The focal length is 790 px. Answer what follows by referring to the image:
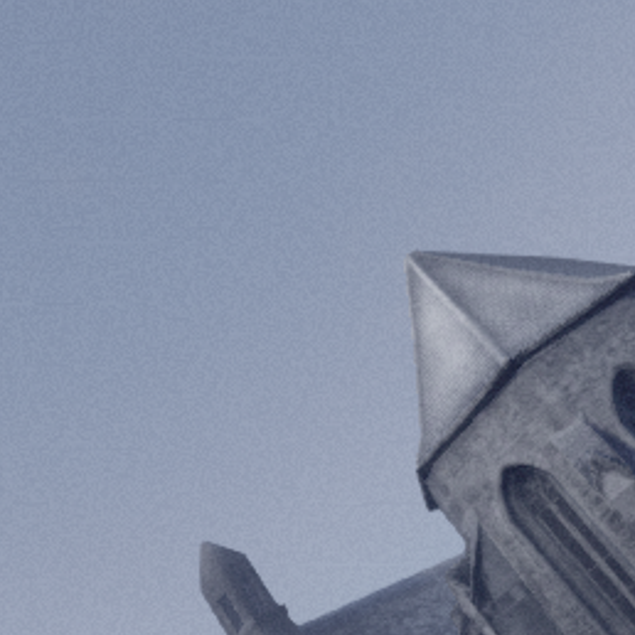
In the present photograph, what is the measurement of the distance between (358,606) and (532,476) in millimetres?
15700

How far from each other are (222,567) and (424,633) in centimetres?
701

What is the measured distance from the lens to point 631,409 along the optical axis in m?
13.5

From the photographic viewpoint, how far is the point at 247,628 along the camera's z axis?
2436 centimetres

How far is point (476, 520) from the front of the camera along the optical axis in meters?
14.1

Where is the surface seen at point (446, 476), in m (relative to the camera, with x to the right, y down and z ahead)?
(2.47, 3.09, 14.57)

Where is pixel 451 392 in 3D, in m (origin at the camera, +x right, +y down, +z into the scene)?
(2.62, 1.55, 15.09)

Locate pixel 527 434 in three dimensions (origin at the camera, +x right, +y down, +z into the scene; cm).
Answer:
(371, 213, 1354)

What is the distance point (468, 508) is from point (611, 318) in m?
4.26

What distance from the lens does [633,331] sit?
13.8 metres

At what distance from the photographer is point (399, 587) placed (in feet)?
96.2

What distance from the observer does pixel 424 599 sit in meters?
27.6

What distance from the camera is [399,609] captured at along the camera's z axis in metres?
26.7

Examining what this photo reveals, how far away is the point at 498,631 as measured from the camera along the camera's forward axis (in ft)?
42.3

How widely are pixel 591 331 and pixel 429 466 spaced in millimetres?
3870

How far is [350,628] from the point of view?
25202 millimetres
